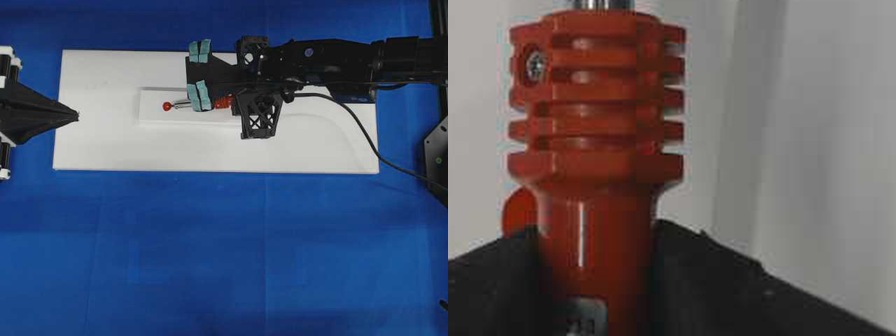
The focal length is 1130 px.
depth at the point at [482, 314] = 4 inches
the soldering iron at [595, 122] range from camera = 6 inches
the point at [654, 239] to the point at [762, 192] straight line = 3 inches
the point at [888, 37] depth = 9 inches
the point at [653, 189] depth value = 6 inches
depth at the point at [762, 192] = 9 inches
closest to lens, the point at [792, 77] or the point at [546, 183] = The point at [546, 183]
the point at [654, 239] z distance from camera = 6 inches
